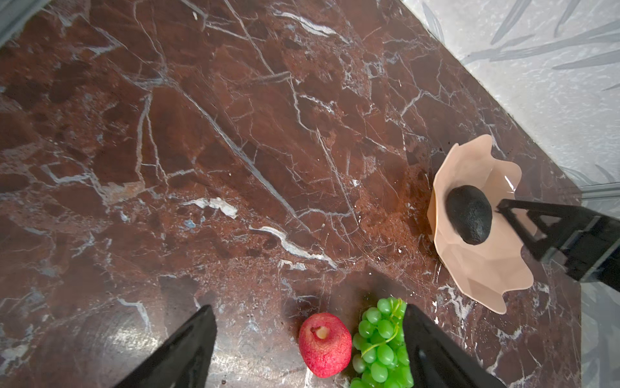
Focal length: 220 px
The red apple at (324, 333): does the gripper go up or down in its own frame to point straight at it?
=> down
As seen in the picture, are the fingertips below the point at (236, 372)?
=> no
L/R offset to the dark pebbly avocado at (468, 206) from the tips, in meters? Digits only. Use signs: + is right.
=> 0.258
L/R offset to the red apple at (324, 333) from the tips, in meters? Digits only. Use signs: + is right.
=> 0.018
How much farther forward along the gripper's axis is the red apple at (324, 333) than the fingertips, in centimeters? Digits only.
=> 8.2
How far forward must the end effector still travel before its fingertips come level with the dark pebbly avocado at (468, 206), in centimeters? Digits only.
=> 23.6
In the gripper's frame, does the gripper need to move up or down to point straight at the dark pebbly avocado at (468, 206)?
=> down
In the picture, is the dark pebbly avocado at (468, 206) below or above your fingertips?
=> above
